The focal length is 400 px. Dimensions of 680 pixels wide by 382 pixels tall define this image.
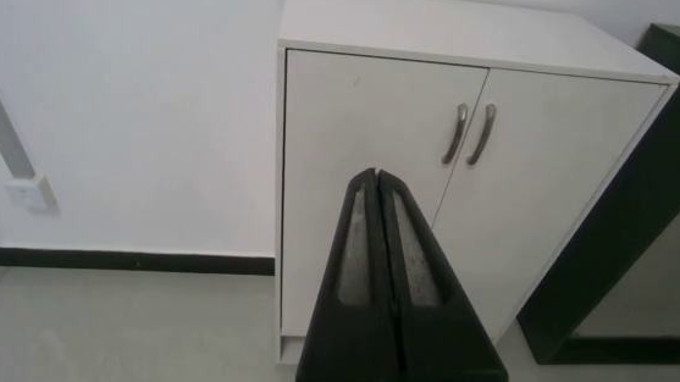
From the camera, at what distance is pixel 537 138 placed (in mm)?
631

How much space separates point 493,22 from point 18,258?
1.401m

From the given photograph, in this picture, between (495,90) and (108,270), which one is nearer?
(495,90)

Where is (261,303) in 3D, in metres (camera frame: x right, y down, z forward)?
(-0.239, 0.343, 1.208)

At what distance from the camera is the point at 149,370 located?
1.028 m

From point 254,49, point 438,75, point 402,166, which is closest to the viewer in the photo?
point 438,75

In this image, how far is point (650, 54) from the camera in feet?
2.728

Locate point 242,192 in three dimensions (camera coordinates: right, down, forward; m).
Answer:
(-0.261, 0.003, 1.066)

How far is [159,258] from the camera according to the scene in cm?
119.9

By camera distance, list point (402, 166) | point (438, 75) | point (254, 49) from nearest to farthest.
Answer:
point (438, 75)
point (402, 166)
point (254, 49)

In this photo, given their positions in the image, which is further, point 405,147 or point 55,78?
point 55,78

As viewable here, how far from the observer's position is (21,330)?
42.12 inches

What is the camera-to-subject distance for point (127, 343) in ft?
3.515

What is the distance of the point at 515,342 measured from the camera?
1210mm

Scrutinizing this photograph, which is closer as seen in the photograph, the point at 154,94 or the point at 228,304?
the point at 154,94

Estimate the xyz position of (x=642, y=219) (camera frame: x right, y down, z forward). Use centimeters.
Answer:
(63.9, 5.9, 82.4)

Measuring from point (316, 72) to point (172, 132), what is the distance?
54.9 cm

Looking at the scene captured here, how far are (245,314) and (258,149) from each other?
1.680ft

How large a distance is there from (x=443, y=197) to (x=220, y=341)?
0.779 meters

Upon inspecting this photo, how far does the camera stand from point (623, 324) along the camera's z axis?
3.424 ft

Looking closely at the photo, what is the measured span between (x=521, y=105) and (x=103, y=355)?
1155mm

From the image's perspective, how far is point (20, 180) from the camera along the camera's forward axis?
38.83 inches

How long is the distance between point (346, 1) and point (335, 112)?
22.6 cm
